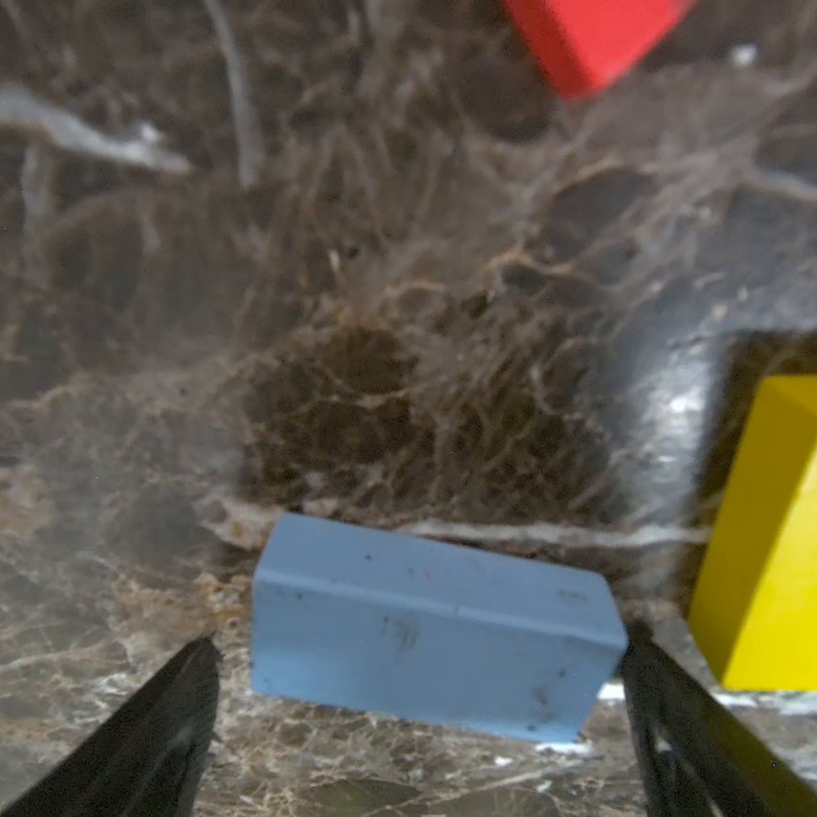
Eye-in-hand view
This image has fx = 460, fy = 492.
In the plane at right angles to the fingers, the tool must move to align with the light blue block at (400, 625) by 0 cm left and 3 cm up.
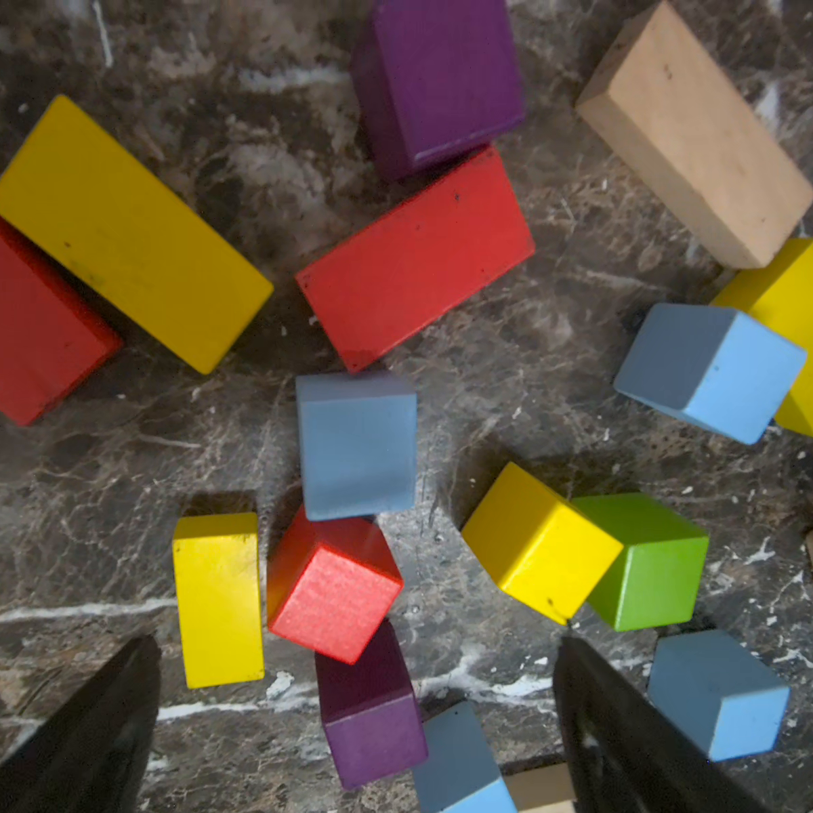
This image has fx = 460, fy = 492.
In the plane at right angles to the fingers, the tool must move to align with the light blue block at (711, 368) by 10 cm right and 4 cm up.
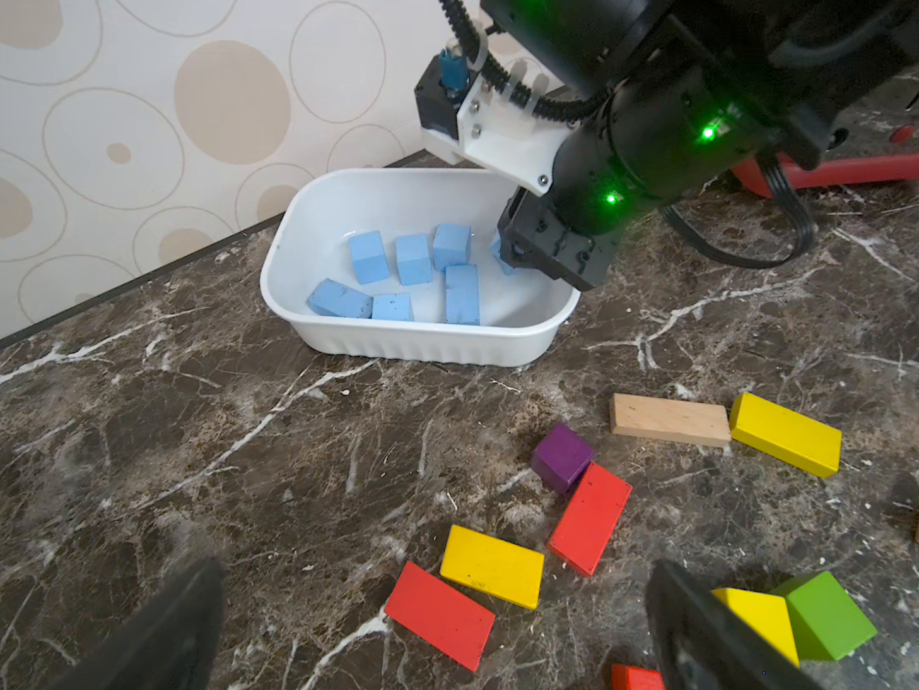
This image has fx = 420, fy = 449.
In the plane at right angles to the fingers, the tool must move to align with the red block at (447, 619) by 1 cm right and 16 cm down.
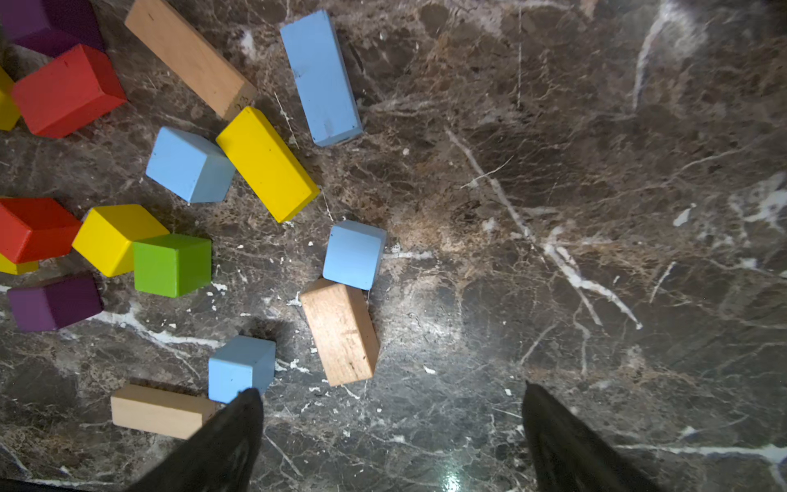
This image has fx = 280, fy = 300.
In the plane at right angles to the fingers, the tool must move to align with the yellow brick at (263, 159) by 8 cm left and 6 cm up.
